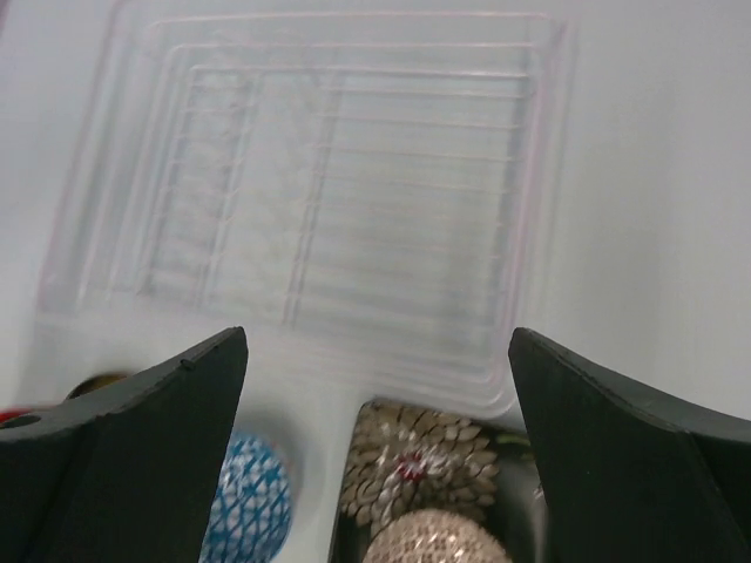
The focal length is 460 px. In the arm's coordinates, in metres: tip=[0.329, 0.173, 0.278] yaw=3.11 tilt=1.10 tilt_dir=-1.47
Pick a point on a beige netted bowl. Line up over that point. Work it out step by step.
Beige netted bowl: at (426, 536)
Where the gripper would land: (461, 355)
Offset right in the image ≈ -0.021 m
Offset up in the image ≈ -0.125 m
Image right, in the arm's axes = (cos(yaw), sin(yaw)) = (cos(3.11), sin(3.11)) = (-1.000, 0.032)
Image up, in the arm's axes = (-sin(yaw), cos(yaw)) = (-0.032, -1.000)
Move = offset right × image right + offset up × image up = -0.021 × (-1.000, 0.032) + (-0.125) × (-0.032, -1.000) = (0.025, 0.124) m
Target = tip + move = (0.329, 0.173) + (0.025, 0.124) = (0.354, 0.297) m
Length of the move = √(0.025² + 0.124²) = 0.126 m
Lined up before the move (within 0.02 m)? 0.126 ≥ 0.02, so no
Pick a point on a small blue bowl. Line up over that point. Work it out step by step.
Small blue bowl: at (251, 509)
Where the gripper would land: (461, 355)
Offset right in the image ≈ -0.164 m
Offset up in the image ≈ -0.120 m
Image right, in the arm's axes = (cos(yaw), sin(yaw)) = (cos(3.11), sin(3.11)) = (-1.000, 0.032)
Image up, in the arm's axes = (-sin(yaw), cos(yaw)) = (-0.032, -1.000)
Move = offset right × image right + offset up × image up = -0.164 × (-1.000, 0.032) + (-0.120) × (-0.032, -1.000) = (0.168, 0.115) m
Target = tip + move = (0.329, 0.173) + (0.168, 0.115) = (0.497, 0.288) m
Length of the move = √(0.168² + 0.115²) = 0.204 m
Lined up before the move (within 0.02 m)? 0.204 ≥ 0.02, so no
